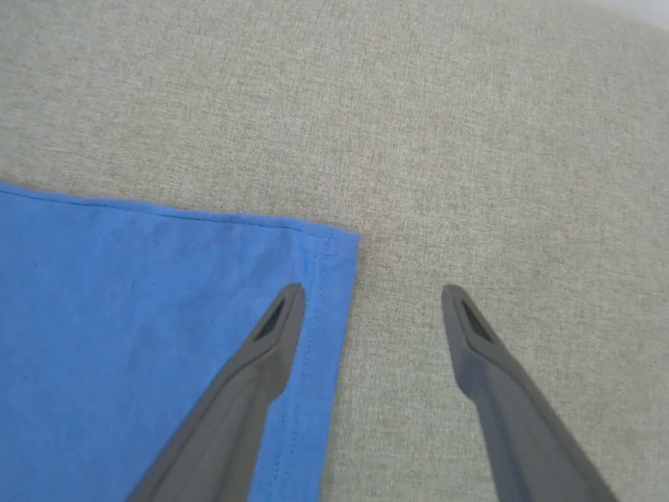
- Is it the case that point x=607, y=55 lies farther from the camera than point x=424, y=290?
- Yes.
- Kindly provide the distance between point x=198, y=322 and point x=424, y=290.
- 0.096 metres.
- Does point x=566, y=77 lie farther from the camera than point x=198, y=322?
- Yes.
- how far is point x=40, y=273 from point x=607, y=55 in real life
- 0.313 metres.
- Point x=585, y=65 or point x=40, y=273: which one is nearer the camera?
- Point x=40, y=273.
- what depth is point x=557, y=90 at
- 0.177 metres.
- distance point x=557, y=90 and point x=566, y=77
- 0.012 metres.
